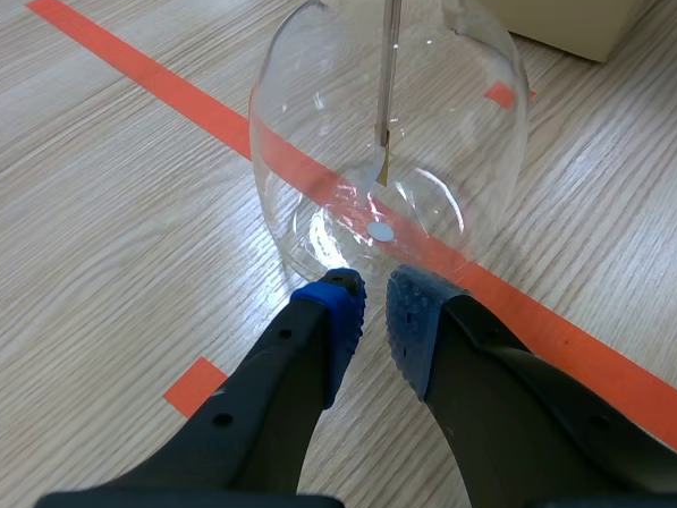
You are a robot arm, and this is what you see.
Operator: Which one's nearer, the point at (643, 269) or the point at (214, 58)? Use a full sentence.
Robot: Of the point at (643, 269) and the point at (214, 58), the lower depth value goes to the point at (643, 269).
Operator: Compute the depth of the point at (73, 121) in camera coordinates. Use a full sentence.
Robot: In camera coordinates, the point at (73, 121) has a depth of 24.9 centimeters.
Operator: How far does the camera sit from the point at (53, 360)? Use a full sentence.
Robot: Measured from the camera, the point at (53, 360) is 17.1 centimeters away.
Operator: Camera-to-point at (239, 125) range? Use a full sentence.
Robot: The distance between the camera and the point at (239, 125) comes out to 23.9 centimeters.
